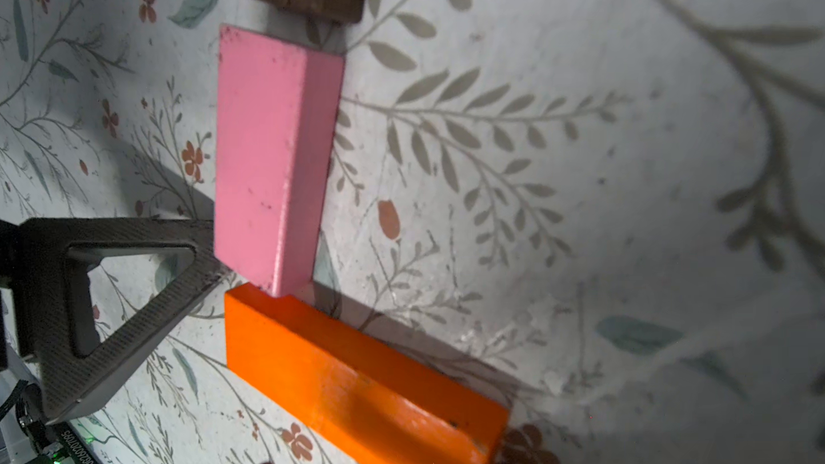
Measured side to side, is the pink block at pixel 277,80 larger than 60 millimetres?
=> nope
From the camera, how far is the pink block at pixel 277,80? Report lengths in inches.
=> 3.4 inches
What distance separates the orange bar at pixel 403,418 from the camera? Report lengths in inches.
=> 3.6 inches
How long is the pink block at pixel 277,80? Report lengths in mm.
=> 59 millimetres
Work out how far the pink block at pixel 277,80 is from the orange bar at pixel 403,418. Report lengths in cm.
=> 7.9 centimetres
